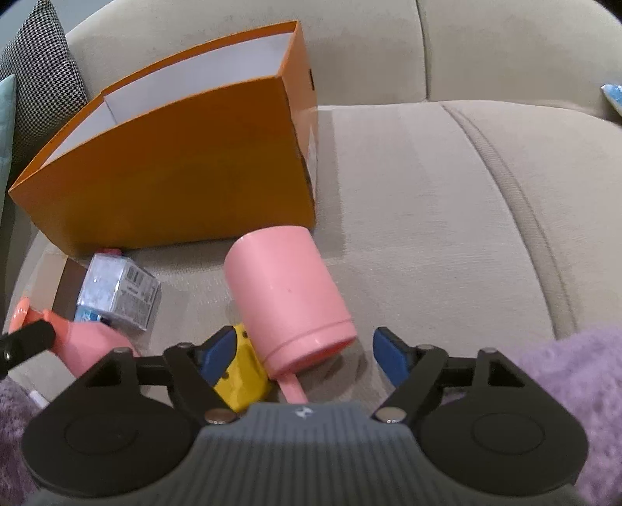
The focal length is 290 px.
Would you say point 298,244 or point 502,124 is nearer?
point 298,244

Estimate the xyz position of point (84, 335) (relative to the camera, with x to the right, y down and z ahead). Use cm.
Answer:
(-14.6, 4.6, 14.1)

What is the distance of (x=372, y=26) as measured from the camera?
28.3cm

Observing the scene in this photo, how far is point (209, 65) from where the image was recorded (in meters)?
0.267

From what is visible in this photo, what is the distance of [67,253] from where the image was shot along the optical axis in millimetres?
231

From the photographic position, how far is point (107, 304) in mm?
162

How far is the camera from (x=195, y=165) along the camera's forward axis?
0.154 m

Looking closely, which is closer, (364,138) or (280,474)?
(280,474)

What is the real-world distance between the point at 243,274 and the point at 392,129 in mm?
234

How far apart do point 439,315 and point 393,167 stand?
13.9 centimetres

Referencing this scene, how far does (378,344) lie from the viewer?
0.131 m

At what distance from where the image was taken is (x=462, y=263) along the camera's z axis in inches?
7.39

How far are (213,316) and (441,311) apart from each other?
0.502ft

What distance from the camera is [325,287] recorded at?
0.486ft

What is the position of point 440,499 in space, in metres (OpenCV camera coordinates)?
(0.021, 0.038, 0.032)

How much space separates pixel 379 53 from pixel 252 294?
36.6 cm

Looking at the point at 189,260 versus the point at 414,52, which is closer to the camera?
the point at 189,260

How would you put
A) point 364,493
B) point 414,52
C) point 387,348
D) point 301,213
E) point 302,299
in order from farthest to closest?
point 414,52 > point 301,213 > point 302,299 > point 387,348 > point 364,493

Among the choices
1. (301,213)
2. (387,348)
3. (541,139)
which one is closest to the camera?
(387,348)

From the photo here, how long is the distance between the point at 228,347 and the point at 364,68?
384 millimetres

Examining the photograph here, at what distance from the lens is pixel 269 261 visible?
5.71 inches

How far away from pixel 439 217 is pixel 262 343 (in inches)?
6.41

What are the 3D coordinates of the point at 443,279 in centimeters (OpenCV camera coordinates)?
(9.1, 1.0, 18.4)
